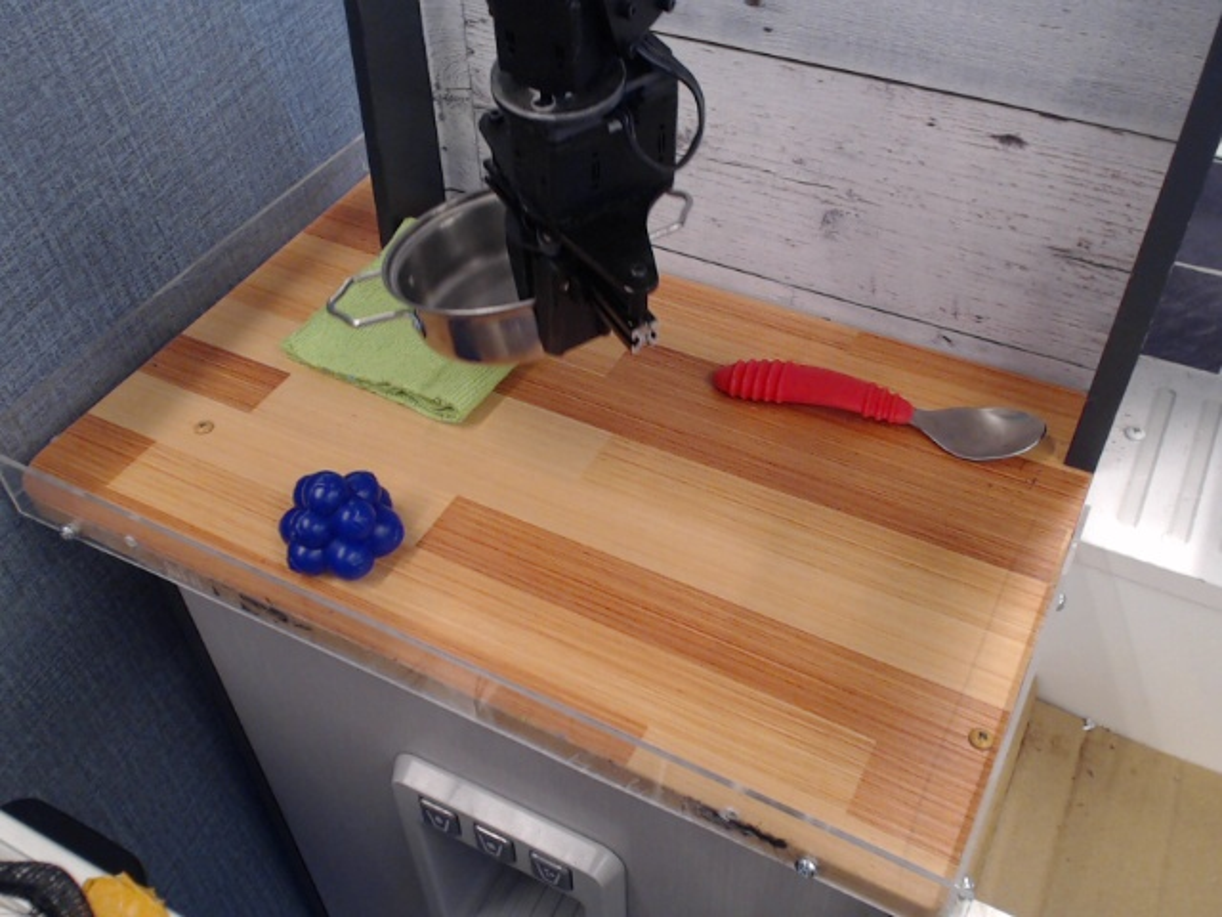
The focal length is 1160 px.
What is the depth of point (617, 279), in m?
0.356
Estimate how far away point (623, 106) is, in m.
0.348
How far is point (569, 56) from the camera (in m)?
0.322
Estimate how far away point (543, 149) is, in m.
0.349
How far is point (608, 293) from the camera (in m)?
0.376
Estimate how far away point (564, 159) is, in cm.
35.0
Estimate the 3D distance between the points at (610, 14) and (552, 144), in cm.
4.6
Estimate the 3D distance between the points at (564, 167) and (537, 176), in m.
0.014
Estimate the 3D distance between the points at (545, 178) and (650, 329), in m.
0.058
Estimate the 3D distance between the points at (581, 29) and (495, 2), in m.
0.026
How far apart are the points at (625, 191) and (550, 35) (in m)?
0.066
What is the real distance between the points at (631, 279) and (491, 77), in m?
0.072
